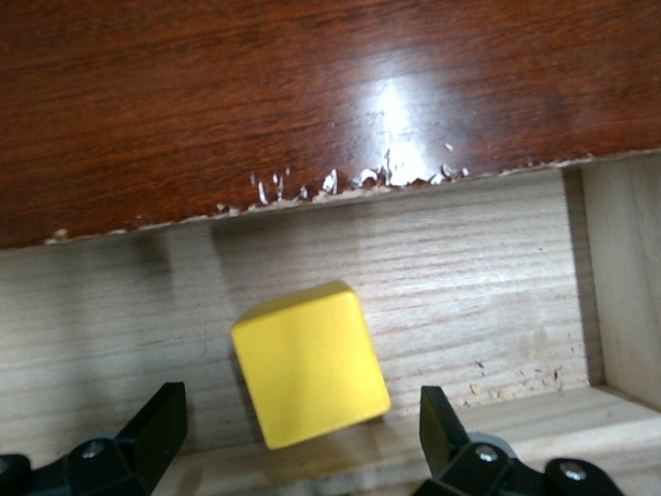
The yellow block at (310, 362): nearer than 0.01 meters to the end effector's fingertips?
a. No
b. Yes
a

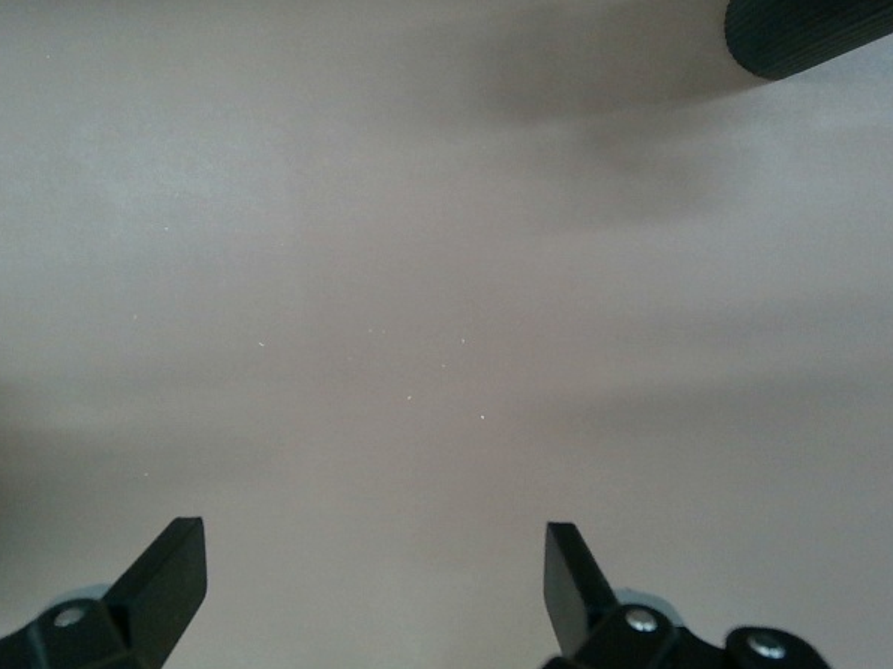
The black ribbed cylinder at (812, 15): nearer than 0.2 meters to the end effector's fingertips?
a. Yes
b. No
b

